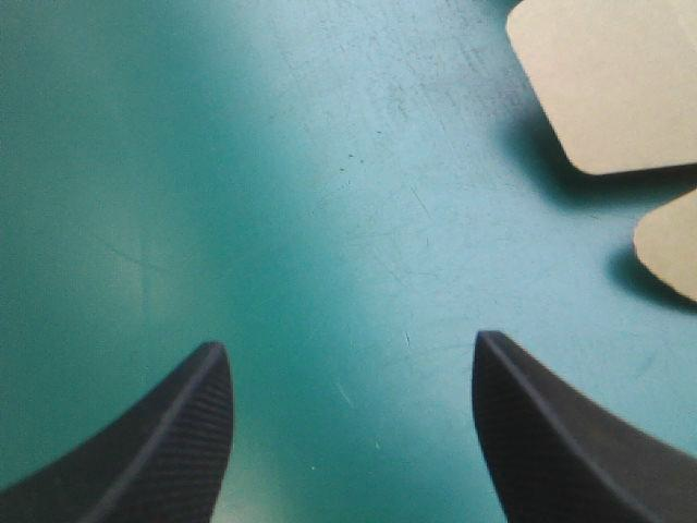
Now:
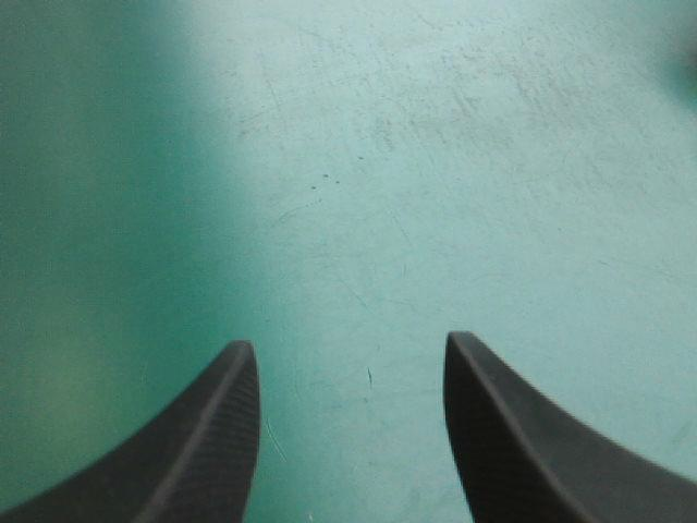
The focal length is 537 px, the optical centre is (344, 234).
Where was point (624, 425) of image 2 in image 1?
[604, 359]
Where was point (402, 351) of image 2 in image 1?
[430, 315]
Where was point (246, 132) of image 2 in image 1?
[274, 116]
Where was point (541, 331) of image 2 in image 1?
[541, 287]
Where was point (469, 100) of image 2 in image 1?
[475, 52]
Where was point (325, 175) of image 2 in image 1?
[350, 155]
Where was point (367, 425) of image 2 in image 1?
[409, 376]
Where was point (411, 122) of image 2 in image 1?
[421, 85]
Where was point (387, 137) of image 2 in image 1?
[400, 106]
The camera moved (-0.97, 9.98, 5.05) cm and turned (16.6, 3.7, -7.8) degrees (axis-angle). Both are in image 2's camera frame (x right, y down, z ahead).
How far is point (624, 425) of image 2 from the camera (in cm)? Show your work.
Same point in image 1: (604, 359)
Lens distortion: small
Corrected for the turn = (604, 359) rotated by (-16.6, -3.7, 7.8) degrees = (560, 571)
Disparity in y = 571 - 425 = 146 px
Pixels from centre = 571 - 234 = 337 px
Depth = (focal length * move down - pixels from centre * move ahead) / disparity = (537 * 9.98 - 337 * 5.05) / 146 = (5359.26 - 1701.85) / 146 = 3657.41 / 146 = 25.1 cm
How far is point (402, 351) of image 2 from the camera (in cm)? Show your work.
Same point in image 1: (430, 315)
Lens distortion: small
Corrected for the turn = (430, 315) rotated by (-16.6, -3.7, 7.8) degrees = (377, 495)
Disparity in y = 495 - 351 = 144 px
Pixels from centre = 495 - 234 = 261 px
Depth = (focal length * move down - pixels from centre * move ahead) / disparity = (537 * 9.98 - 261 * 5.05) / 144 = (5359.26 - 1318.05) / 144 = 4041.21 / 144 = 28.1 cm
